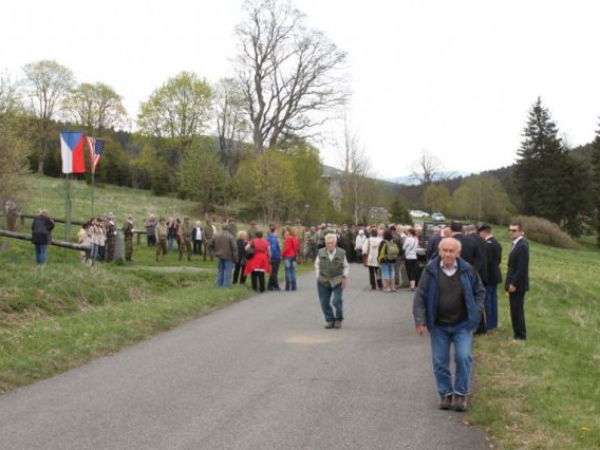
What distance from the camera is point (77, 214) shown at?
123 ft

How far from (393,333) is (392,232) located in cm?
781

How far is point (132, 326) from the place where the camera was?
1124 centimetres

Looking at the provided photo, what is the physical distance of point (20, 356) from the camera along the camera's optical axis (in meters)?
8.61

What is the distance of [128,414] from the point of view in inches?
248

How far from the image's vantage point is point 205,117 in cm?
6658

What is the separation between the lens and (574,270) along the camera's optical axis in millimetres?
33821

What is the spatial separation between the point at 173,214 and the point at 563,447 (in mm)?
42187

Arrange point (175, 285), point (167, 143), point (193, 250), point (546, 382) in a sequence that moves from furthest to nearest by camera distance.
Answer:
1. point (167, 143)
2. point (193, 250)
3. point (175, 285)
4. point (546, 382)

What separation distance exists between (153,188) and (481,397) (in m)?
59.7

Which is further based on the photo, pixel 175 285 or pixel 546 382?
pixel 175 285

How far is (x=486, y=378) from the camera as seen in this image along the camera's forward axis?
7930 millimetres

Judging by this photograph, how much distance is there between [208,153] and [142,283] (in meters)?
29.1

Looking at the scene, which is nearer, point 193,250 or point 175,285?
point 175,285

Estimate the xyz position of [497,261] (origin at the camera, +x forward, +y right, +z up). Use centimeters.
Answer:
(1135, 341, -63)

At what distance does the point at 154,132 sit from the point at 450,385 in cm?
6344

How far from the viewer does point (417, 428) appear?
596 cm

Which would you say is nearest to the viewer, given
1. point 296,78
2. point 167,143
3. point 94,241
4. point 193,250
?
point 94,241

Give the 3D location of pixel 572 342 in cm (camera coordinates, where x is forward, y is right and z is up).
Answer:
(1091, 453, -196)

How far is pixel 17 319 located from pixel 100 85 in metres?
69.2

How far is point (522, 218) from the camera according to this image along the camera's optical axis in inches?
2340

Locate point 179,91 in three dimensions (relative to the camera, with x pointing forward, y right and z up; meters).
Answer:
(65.89, -12.15, 13.43)
